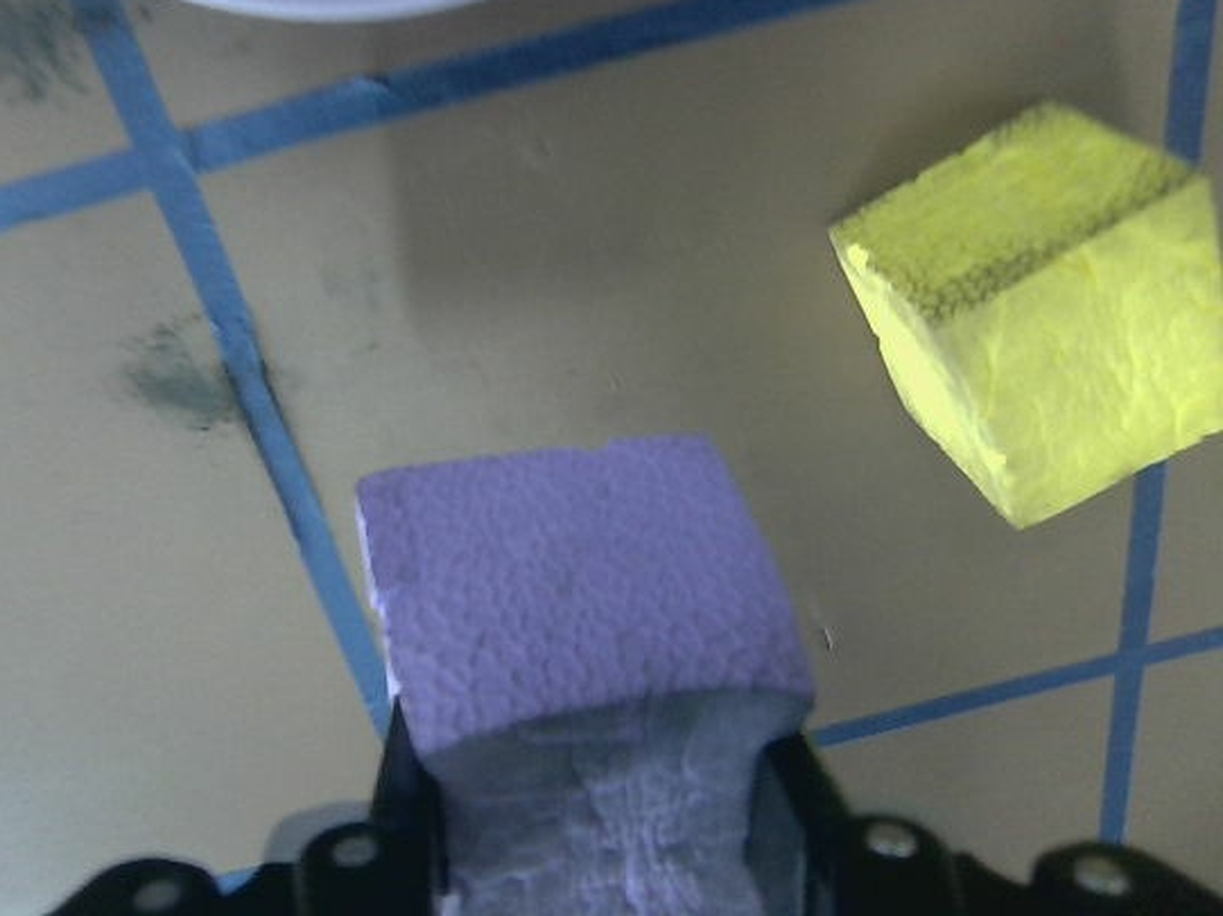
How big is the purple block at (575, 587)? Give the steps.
Physical span ≈ 5.5 cm
Opposite edges: (380, 616), (769, 559)
Apparent span = √((769 - 380)² + (616 - 559)²) = 393 px
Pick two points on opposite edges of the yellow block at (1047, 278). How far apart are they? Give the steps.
Physical span ≈ 8.2 cm
Opposite edges: (978, 143), (1144, 465)
Apparent span = √((1144 - 978)² + (465 - 143)²) = 362 px
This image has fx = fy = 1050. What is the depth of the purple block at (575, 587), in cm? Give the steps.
Depth = focal length · physical span / apparent span = 1050 · 5.5 / 393 = 14.7 cm
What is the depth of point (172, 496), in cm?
27.6
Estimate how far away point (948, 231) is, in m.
0.23
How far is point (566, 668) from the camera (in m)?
0.13
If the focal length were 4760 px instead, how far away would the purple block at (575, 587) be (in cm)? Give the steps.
Depth = focal length · physical span / apparent span = 4760 · 5.5 / 393 = 66.6 cm
